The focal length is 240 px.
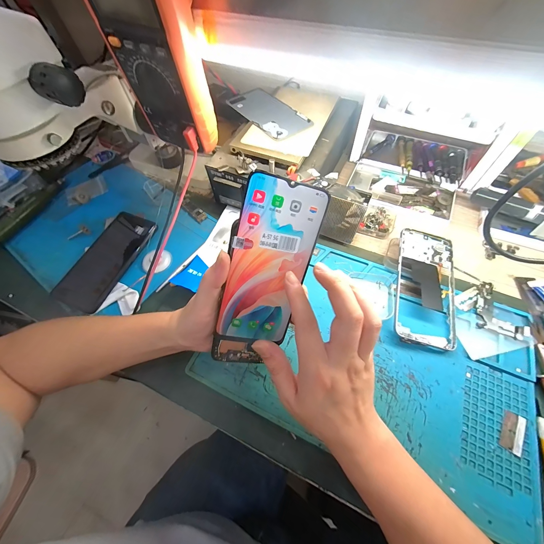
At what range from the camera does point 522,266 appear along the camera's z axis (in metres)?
0.358

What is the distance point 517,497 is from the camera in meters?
0.233

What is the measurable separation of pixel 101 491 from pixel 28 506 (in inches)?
10.35

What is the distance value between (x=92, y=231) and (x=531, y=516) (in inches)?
25.67

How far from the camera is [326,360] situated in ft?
0.637

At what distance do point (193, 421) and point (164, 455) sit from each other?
0.137m

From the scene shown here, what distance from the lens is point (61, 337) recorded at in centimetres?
27.4

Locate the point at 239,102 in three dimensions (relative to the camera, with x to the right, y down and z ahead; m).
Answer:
(-0.056, -0.295, 0.424)

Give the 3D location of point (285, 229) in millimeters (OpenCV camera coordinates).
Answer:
(11, -37, 212)

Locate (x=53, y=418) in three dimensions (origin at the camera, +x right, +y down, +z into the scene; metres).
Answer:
(-0.831, 0.556, 0.925)

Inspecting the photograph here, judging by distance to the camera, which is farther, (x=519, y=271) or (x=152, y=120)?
(x=519, y=271)

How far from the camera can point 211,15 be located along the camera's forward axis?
0.219 m

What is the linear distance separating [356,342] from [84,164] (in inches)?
25.82

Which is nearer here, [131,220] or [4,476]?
[4,476]

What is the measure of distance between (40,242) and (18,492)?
3.273 ft

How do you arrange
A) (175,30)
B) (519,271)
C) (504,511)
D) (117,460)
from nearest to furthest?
(175,30)
(504,511)
(519,271)
(117,460)

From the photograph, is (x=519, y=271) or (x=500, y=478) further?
(x=519, y=271)

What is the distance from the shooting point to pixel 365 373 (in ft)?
0.697

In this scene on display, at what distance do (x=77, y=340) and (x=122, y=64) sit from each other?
0.293 metres

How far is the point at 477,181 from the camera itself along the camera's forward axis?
0.414 m

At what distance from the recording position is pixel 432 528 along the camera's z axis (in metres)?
0.185

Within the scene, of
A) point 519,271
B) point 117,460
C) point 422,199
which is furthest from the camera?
point 117,460

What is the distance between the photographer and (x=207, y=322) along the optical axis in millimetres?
235
